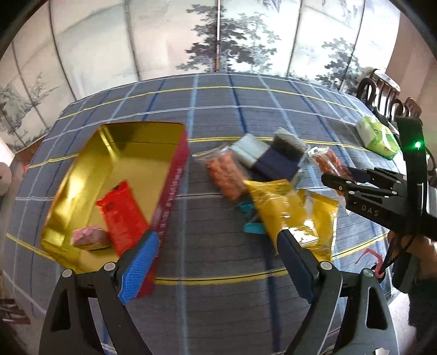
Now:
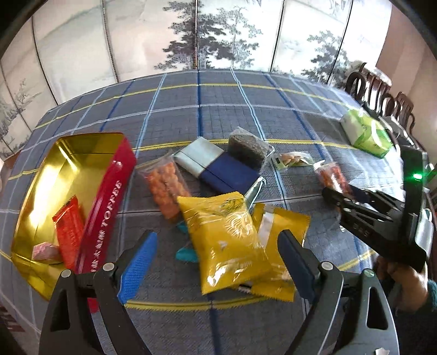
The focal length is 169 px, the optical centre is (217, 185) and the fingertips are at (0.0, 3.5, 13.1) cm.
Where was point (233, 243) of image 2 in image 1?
[293, 215]
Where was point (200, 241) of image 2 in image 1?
[269, 214]
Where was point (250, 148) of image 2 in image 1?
[292, 145]
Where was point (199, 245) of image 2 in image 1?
[268, 217]
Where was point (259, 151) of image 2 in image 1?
[299, 148]
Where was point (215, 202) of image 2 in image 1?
[271, 186]
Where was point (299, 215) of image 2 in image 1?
[331, 200]
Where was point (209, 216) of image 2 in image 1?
[273, 195]
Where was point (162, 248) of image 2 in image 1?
[225, 226]
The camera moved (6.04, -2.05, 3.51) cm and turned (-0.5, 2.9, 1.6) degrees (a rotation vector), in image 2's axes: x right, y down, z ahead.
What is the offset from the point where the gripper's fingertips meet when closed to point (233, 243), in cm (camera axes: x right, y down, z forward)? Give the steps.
Same point in image 1: (293, 215)
Lens distortion: too large to triangulate
Depth: about 13.4 cm
Right of the camera: about 1.3 cm
Down from the camera: about 4.8 cm
From the fingertips = (right, down, depth) - fingertips = (1.3, 4.8, 13.4) - (0.0, 3.5, 13.1) = (1.3, 1.3, 0.3) cm
Between the fingers? maybe
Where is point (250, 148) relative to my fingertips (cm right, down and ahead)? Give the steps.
Same point in image 1: (292, 145)
Lens distortion: too large to triangulate
Depth: about 20.4 cm
Right of the camera: about 4.1 cm
Down from the camera: about -4.6 cm
From the fingertips = (right, down, depth) - fingertips = (4.1, -4.6, 20.4) - (0.0, 3.5, 13.1) = (4.1, -8.1, 7.3) cm
Between the fingers? no
